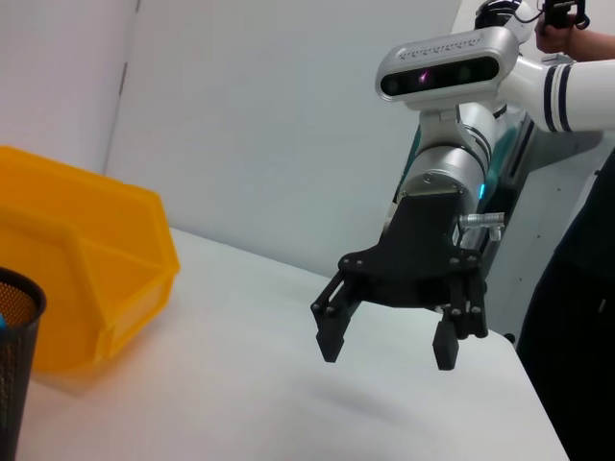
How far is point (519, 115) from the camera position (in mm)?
1838

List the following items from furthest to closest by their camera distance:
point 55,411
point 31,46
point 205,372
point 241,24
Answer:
point 241,24 > point 31,46 > point 205,372 > point 55,411

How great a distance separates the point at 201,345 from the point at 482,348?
14.23 inches

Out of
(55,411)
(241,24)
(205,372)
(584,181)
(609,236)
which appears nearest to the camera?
(55,411)

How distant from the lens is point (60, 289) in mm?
392

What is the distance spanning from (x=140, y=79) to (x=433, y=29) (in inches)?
15.35

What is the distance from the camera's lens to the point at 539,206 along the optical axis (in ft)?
6.29

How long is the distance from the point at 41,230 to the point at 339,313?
0.20 meters

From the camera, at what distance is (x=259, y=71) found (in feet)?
2.55

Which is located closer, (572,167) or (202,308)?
(202,308)

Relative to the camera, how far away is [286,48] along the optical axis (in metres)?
0.77

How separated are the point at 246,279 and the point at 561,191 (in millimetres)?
1461

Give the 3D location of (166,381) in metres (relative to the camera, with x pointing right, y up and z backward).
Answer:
(-0.104, -0.116, -0.457)

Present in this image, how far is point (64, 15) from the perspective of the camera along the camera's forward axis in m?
0.62

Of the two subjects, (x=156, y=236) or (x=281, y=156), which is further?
(x=281, y=156)

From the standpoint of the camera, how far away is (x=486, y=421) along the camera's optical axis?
0.54 meters

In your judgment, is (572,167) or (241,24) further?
(572,167)

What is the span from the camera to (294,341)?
0.59 meters

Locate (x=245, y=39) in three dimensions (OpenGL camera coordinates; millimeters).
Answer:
(-72, 253, -768)

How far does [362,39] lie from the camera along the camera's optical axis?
0.75 m

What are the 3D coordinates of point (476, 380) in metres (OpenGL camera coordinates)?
(0.183, -0.155, -0.617)

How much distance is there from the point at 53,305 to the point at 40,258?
34mm

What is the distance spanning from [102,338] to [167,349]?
110 mm
